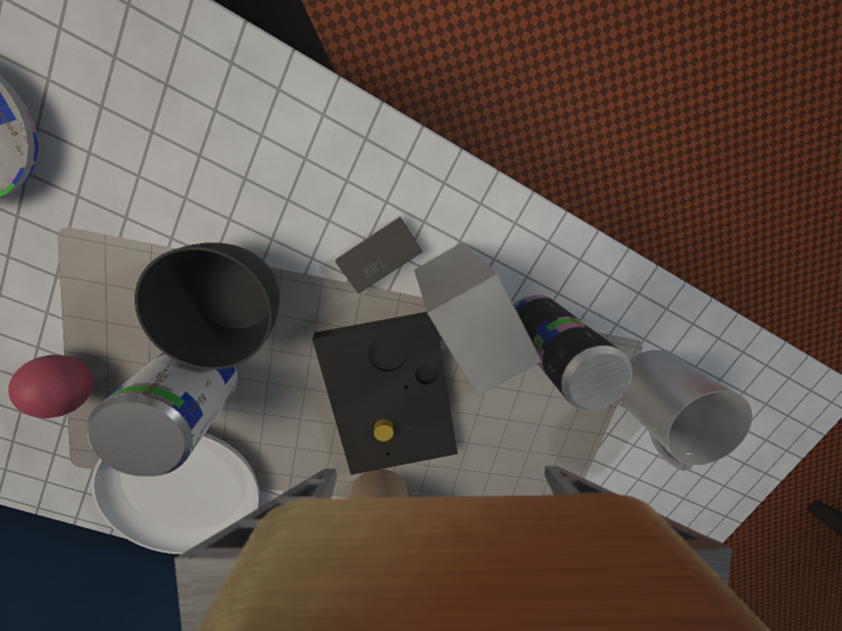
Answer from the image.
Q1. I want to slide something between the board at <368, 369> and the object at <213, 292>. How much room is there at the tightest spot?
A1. 39 mm

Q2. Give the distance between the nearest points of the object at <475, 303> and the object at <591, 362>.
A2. 18 mm

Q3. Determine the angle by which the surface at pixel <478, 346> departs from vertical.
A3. 90°

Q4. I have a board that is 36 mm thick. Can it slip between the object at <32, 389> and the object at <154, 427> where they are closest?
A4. yes

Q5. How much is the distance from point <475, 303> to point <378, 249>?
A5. 130 mm

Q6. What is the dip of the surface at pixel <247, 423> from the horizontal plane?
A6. 0°

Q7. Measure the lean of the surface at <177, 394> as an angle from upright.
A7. 0°

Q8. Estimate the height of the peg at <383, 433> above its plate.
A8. 11 mm

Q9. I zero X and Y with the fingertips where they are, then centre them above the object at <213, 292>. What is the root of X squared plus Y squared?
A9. 160 mm

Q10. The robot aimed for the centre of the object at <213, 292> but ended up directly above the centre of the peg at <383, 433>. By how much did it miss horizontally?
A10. 202 mm

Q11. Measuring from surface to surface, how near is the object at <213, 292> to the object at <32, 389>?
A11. 104 mm

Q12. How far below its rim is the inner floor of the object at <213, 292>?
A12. 63 mm

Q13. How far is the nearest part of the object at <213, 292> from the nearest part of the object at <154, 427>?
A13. 10 mm

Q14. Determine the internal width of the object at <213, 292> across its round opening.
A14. 97 mm

